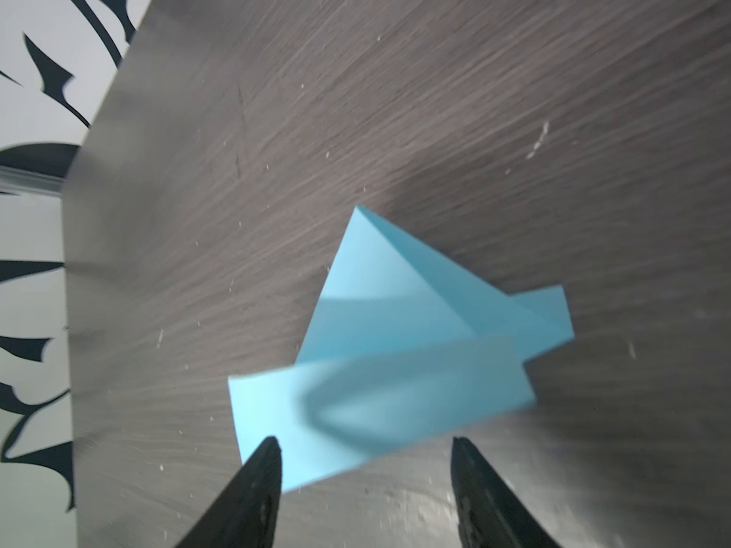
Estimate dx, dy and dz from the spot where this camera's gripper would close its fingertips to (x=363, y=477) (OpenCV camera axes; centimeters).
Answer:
(0.0, 4.1, 5.4)

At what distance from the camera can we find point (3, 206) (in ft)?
1.924

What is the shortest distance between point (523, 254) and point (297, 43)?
0.568ft

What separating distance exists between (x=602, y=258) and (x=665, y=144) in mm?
33

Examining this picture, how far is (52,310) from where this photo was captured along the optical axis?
0.605 metres

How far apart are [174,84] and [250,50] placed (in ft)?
0.416

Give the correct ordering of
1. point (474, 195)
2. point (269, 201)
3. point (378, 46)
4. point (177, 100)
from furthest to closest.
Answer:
1. point (177, 100)
2. point (269, 201)
3. point (378, 46)
4. point (474, 195)

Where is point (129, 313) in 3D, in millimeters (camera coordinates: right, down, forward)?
(-275, 43, 358)

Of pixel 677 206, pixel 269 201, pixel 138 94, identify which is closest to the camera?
pixel 677 206

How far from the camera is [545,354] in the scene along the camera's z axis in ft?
0.336

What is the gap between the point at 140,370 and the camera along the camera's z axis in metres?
0.335

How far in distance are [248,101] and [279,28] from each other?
4.6cm

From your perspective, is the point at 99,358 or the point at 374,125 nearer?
the point at 374,125

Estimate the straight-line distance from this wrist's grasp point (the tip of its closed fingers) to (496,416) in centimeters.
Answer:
5.2

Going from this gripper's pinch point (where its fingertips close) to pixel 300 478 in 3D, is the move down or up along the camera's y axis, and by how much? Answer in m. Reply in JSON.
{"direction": "down", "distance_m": 0.021}

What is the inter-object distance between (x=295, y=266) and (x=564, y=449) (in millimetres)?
146

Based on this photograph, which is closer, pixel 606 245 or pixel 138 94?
pixel 606 245

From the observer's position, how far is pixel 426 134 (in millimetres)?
131

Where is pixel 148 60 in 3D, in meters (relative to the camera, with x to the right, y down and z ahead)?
(-0.233, -0.214, 0.331)

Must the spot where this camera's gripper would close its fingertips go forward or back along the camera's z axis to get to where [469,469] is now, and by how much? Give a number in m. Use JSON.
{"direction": "back", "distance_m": 0.020}

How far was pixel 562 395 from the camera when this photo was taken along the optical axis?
10.0cm

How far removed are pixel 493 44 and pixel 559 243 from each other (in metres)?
0.074

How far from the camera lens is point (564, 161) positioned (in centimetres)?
10.1

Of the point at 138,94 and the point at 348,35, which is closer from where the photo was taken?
the point at 348,35

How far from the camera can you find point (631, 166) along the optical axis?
90 millimetres

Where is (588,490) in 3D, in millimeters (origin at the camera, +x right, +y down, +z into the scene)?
(70, 63, 95)

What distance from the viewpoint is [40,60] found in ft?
1.342
